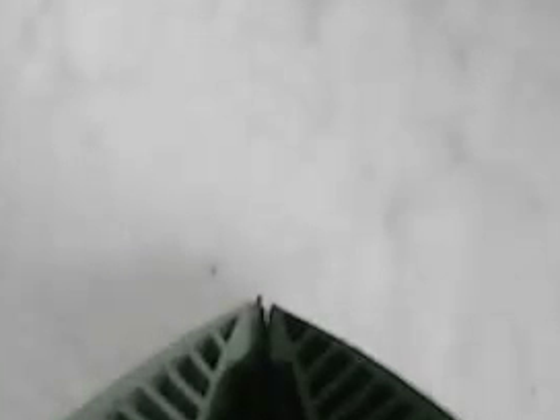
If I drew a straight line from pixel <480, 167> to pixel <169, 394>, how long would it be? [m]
0.081 m

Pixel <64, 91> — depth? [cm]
17.4 cm

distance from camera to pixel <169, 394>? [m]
0.110 m

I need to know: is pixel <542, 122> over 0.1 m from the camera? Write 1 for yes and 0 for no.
1

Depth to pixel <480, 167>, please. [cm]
16.7 cm

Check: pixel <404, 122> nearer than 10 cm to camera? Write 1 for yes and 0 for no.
0

